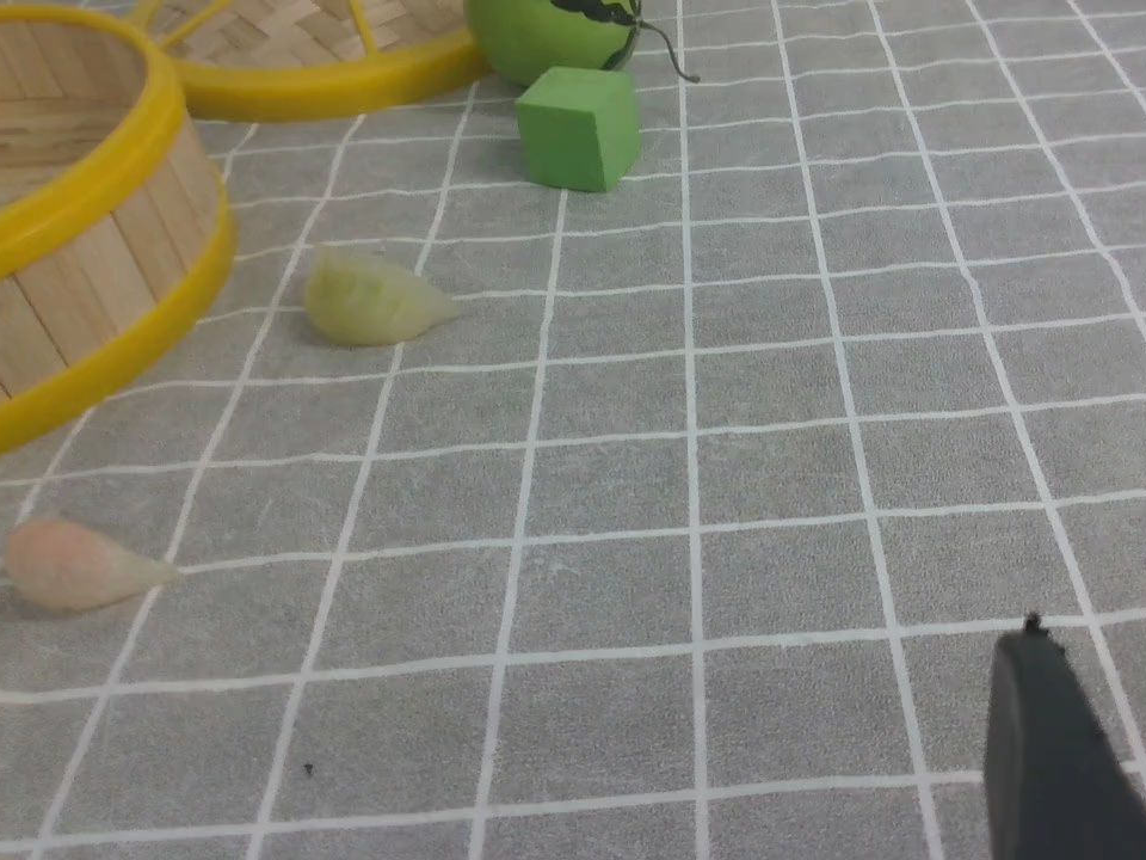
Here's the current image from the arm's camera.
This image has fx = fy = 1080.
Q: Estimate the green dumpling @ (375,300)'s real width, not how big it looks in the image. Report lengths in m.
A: 0.03 metres.
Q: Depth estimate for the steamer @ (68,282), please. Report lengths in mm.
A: 332 millimetres.
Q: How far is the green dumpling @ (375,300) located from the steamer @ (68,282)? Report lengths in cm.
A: 9 centimetres.
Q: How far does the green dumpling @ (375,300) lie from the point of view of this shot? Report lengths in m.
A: 0.35 metres.
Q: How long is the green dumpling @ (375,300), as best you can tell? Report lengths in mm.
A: 49 millimetres.
